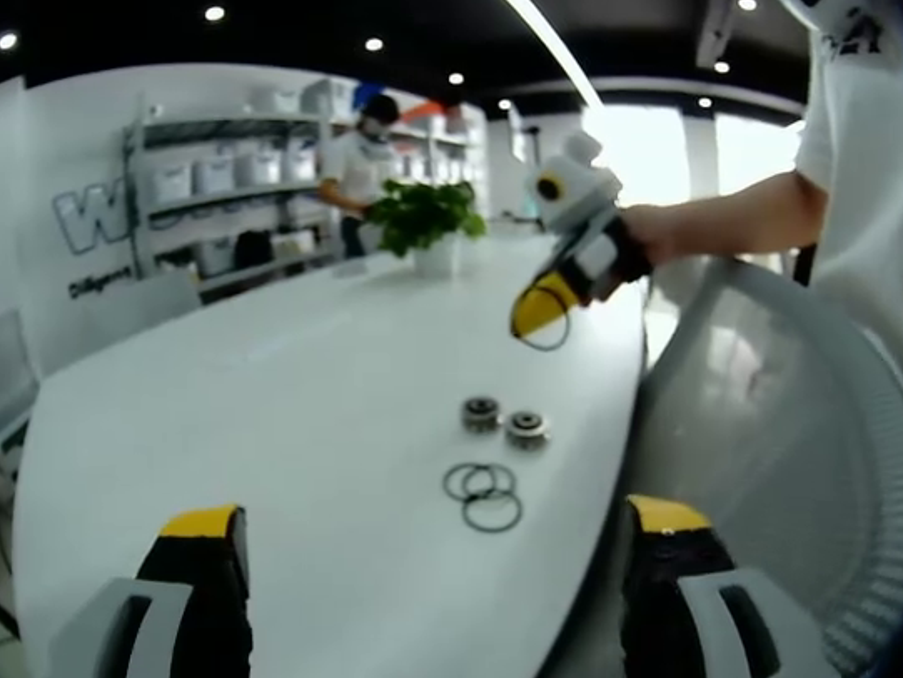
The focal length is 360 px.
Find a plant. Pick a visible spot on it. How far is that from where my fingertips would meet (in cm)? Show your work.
Where the fingertips would meet: at (436, 509), depth ≈ 11.6 cm
Plant: at (416, 216), depth ≈ 95.1 cm
Forward = object depth − fingertip depth = 95.1 − 11.6 = 83.5 cm
Right of the fingertips ≈ -3.1 cm
Down from the fingertips ≈ -41.3 cm
Straight-line distance = √(forward² + right² + down²) = √(83.5² + (-3.1)² + (-41.3)²) = 93.2 cm
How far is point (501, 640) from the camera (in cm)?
14.9
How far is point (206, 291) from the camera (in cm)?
226.0
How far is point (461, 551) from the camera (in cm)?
21.6
